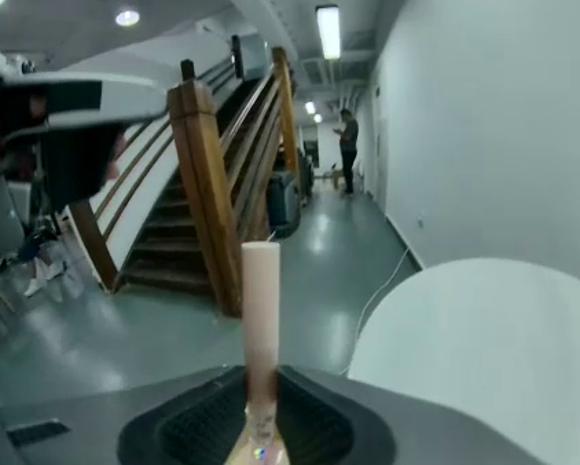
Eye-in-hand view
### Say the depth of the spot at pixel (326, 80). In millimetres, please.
3423

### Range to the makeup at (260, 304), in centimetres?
8.7

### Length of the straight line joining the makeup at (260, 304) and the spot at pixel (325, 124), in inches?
188.9

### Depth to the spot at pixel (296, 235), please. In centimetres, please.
240.2

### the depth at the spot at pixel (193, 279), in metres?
1.398

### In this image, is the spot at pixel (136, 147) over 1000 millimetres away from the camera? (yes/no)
yes

